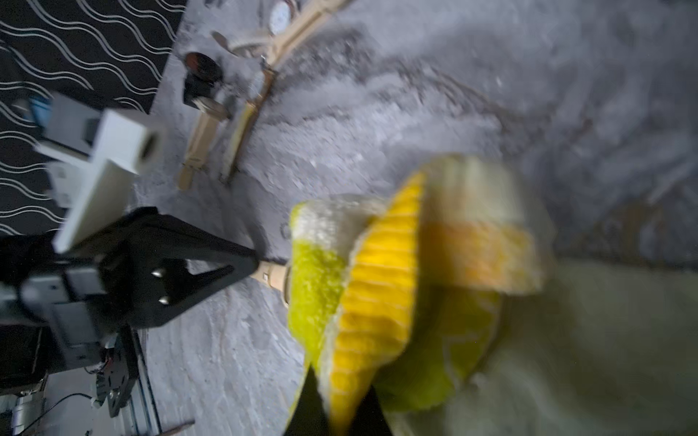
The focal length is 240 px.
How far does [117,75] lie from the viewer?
47.6 centimetres

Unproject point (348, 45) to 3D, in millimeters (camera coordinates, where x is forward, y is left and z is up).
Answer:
(183, -8, 117)

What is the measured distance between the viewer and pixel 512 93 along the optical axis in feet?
0.38

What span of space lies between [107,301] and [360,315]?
0.554 feet

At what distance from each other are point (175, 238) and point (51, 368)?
0.09 m

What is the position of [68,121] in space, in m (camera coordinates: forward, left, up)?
(0.134, 0.149, 0.047)

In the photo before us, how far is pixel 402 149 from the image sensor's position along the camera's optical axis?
0.473 ft

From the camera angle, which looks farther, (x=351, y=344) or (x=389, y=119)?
(x=389, y=119)

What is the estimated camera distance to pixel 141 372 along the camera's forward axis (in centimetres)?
29.9

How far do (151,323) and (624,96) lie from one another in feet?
0.92

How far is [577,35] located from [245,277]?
9.11 inches

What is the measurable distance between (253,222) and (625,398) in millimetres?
223

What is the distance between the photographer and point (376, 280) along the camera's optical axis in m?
0.07

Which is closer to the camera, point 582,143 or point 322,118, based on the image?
point 582,143

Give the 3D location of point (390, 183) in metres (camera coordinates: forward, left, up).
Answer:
(0.145, -0.031, 0.017)

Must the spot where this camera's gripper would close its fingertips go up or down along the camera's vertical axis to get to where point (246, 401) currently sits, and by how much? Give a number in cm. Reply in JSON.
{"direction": "down", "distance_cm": 8.3}

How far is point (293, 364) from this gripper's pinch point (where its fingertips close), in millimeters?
90

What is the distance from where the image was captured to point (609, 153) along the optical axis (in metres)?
0.09

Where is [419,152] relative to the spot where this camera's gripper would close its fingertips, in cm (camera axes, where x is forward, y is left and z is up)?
(4.3, -4.5, 8.3)

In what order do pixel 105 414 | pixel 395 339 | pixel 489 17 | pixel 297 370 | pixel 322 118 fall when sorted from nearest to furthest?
pixel 395 339
pixel 489 17
pixel 297 370
pixel 322 118
pixel 105 414

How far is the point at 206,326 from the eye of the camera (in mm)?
234

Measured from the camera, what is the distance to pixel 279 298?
0.602 feet

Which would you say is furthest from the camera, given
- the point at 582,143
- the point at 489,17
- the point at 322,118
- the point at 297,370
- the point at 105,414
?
the point at 105,414

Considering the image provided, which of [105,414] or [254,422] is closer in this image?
[254,422]

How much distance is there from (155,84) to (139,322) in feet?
1.77

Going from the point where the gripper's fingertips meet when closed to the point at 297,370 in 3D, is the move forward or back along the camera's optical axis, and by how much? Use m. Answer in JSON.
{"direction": "forward", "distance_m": 0.068}

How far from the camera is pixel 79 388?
16.72 inches
